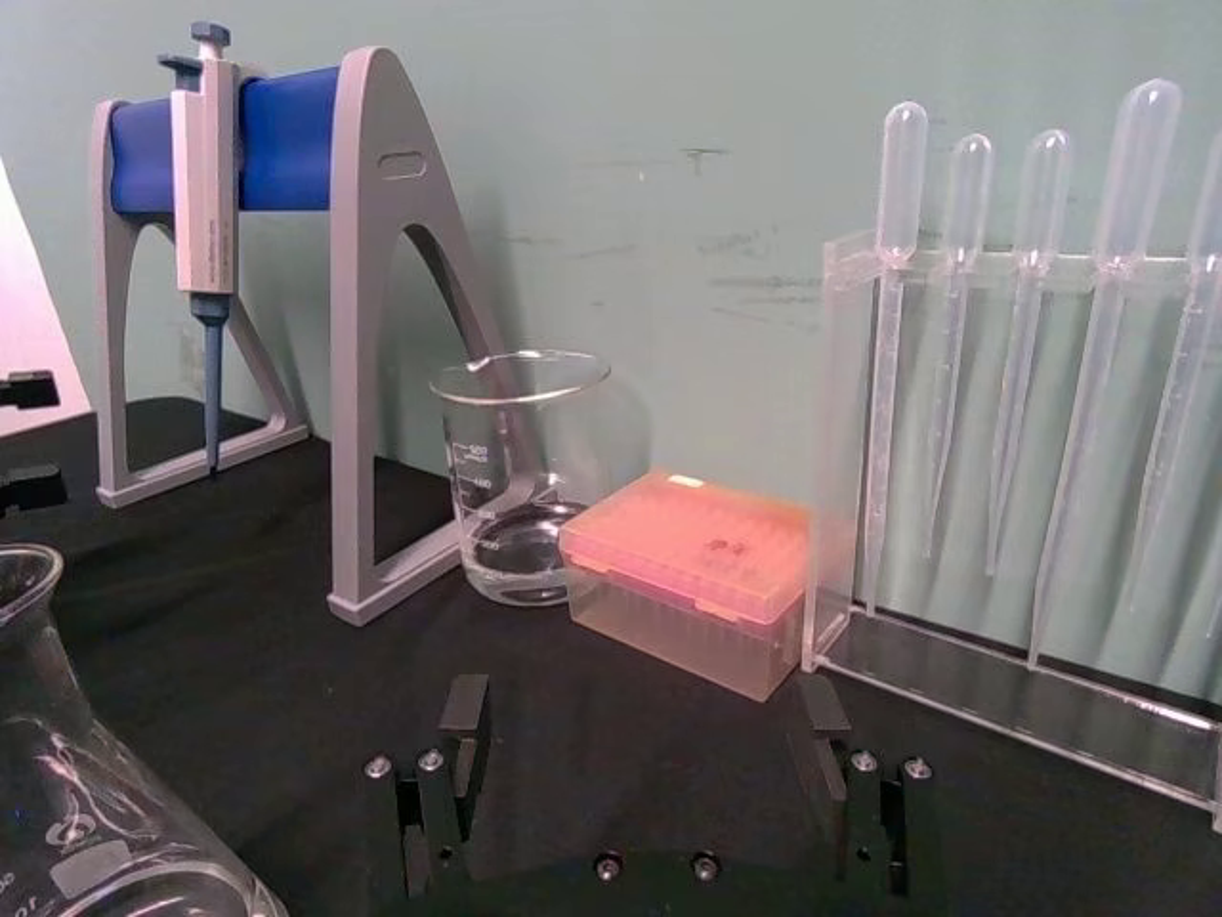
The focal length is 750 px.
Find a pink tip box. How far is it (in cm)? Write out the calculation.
Pixel: (684, 568)
Opposite edges: (559, 543), (801, 609)
Apparent span = √((801 - 559)² + (609 - 543)²) = 251 px
Actual span ≈ 11.7 cm
Distance from the camera = focal length · actual span / apparent span = 750 · 11.7 / 251 = 35.0 cm
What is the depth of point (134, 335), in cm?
82.2
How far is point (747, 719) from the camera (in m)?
0.312
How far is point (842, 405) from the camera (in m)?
0.325
